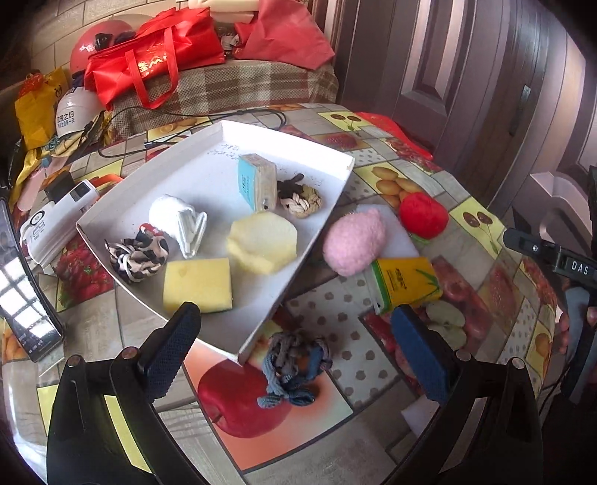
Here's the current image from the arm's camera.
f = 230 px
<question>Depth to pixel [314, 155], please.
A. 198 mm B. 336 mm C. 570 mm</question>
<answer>B</answer>
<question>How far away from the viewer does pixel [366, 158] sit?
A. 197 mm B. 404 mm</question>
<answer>B</answer>
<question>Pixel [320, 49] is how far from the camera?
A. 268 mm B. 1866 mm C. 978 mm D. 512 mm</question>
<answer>D</answer>
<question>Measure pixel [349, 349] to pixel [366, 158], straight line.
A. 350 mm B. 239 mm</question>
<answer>A</answer>
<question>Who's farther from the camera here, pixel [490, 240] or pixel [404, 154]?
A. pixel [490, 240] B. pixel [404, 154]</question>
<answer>B</answer>
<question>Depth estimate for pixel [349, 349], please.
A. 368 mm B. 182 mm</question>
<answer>B</answer>
